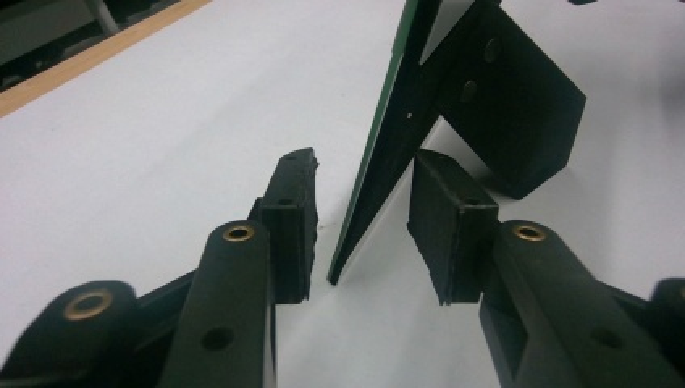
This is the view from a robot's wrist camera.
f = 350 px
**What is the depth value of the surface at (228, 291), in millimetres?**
approx. 61 mm

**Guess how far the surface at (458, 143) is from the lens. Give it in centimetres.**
approx. 24.1 cm

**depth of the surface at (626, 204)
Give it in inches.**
approx. 7.8 in

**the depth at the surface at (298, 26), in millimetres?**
approx. 376 mm

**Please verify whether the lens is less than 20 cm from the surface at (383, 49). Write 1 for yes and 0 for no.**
0

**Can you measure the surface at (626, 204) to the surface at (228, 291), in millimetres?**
approx. 228 mm

